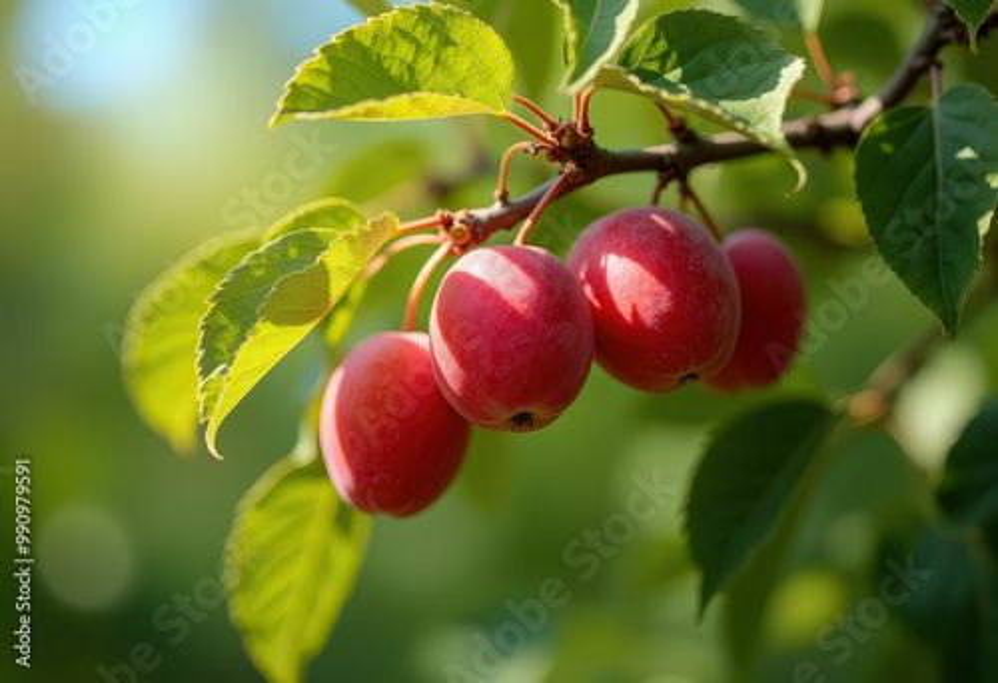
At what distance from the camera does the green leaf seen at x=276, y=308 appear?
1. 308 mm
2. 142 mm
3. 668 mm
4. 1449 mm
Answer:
1.
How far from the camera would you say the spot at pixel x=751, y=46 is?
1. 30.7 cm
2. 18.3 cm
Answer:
1.
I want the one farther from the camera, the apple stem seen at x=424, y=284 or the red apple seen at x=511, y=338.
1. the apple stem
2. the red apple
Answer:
1.
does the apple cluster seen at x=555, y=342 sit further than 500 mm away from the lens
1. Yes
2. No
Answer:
2.
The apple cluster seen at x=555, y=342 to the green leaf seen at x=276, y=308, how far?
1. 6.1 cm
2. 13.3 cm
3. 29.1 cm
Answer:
1.
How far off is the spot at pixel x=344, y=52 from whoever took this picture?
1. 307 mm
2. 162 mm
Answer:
1.
